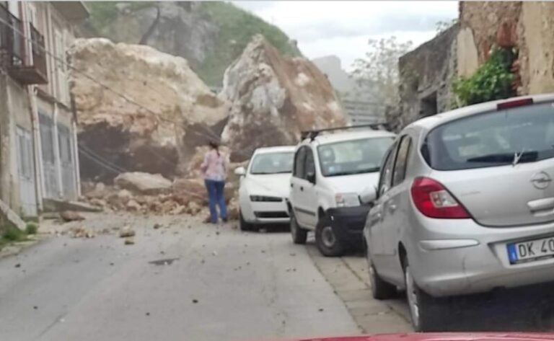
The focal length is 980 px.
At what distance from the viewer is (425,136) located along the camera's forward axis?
7340mm

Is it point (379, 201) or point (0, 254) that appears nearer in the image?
point (379, 201)

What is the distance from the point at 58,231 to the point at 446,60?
28.3 ft

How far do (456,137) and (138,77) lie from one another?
122 ft

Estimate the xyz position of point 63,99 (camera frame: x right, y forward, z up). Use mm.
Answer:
(-6796, 31234, 2269)

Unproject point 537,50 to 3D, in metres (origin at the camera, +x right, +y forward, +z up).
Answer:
(3.40, 12.82, 1.56)

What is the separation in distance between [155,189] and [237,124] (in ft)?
31.0

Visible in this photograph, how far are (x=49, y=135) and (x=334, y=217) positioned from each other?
55.6ft

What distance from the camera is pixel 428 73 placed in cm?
1897

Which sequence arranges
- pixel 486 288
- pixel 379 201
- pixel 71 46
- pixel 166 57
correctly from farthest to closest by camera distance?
pixel 166 57
pixel 71 46
pixel 379 201
pixel 486 288

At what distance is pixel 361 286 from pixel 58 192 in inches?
768

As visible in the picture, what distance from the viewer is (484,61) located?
591 inches

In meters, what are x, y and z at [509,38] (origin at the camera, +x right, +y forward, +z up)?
(3.33, 14.08, 1.89)

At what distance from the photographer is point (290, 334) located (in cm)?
785

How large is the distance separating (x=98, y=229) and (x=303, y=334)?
43.2ft

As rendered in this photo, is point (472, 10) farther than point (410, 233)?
Yes

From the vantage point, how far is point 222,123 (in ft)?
144

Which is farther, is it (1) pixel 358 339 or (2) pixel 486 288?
(2) pixel 486 288

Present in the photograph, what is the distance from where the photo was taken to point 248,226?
19594mm

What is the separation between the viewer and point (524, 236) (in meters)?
6.67

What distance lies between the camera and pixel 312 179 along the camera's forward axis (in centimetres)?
1441

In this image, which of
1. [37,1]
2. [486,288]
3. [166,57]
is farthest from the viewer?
[166,57]

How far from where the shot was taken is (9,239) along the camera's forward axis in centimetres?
1753
